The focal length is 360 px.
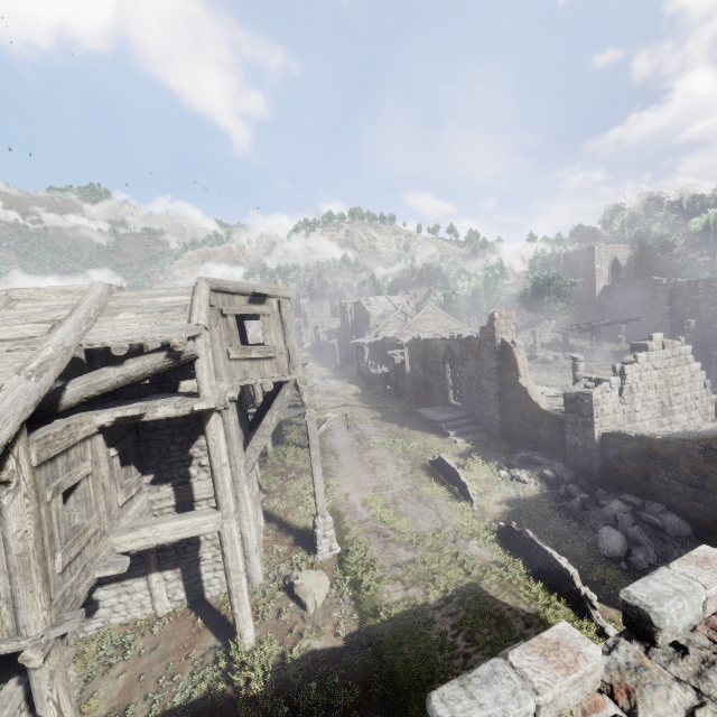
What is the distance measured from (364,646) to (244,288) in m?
9.89

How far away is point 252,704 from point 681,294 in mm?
35844

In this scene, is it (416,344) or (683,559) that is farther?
(416,344)

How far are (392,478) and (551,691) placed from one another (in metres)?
13.6

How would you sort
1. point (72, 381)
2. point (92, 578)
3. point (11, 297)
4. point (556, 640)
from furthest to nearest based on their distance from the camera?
1. point (11, 297)
2. point (72, 381)
3. point (92, 578)
4. point (556, 640)

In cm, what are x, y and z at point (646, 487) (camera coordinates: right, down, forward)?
(990, 444, 1230)

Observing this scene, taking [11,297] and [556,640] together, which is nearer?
[556,640]

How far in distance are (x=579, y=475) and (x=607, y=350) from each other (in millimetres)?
26593

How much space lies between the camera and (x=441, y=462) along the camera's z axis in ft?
52.2

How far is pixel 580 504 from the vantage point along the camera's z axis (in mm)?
12773

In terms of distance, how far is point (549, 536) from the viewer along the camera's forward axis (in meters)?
11.9

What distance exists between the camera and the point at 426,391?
2736 cm

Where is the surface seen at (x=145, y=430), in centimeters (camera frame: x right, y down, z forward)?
(-594, 201, 998)

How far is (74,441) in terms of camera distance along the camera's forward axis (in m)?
6.82

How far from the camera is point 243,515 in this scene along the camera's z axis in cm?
1066

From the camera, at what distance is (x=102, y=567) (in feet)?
23.0

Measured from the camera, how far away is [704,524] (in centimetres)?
1067

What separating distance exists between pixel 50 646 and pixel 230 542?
3415 millimetres

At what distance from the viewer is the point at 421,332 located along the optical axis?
127ft

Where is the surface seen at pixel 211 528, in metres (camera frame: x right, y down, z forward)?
(-3.43, 3.95, 8.34)

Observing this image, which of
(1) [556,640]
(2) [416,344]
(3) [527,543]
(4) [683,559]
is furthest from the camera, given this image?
(2) [416,344]

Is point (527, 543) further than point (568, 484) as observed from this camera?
No

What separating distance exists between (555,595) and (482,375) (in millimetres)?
11907
